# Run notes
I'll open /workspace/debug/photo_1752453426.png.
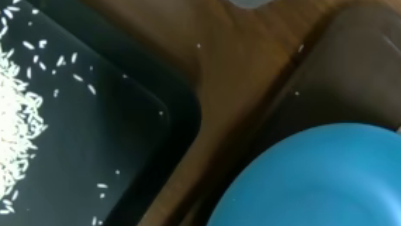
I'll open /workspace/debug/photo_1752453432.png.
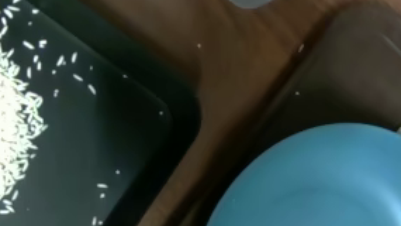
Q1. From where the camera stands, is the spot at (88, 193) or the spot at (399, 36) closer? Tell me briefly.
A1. The spot at (88, 193) is closest.

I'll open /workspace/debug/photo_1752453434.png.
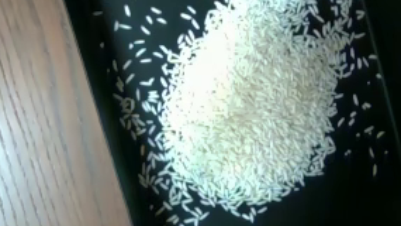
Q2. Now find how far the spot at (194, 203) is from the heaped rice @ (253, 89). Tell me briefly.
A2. Around 7.7 cm.

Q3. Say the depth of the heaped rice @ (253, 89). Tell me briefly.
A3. Looks like 27.8 cm.

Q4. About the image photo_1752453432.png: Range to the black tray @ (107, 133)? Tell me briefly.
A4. I'd say 28.7 cm.

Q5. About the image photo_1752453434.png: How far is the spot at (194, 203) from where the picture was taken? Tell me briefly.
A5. 27.6 cm.

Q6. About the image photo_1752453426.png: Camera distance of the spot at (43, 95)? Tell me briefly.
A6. The spot at (43, 95) sits about 27.8 cm away.

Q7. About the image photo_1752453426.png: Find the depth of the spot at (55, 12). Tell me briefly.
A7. It's about 27.9 cm away.

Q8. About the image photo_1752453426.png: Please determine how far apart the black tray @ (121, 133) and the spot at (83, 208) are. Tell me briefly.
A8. That's roughly 5.1 cm.

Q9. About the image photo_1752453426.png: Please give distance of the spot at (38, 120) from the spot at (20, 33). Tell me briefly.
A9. I get 5.5 cm.

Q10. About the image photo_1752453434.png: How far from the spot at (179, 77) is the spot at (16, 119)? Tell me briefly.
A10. It's about 9.7 cm.

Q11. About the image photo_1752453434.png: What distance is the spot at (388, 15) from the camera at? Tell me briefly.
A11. Looks like 27.8 cm.

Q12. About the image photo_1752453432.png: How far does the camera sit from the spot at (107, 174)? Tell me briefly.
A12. Its depth is about 28.5 cm.

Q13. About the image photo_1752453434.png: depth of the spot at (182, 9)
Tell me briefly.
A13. Approximately 26.8 cm.

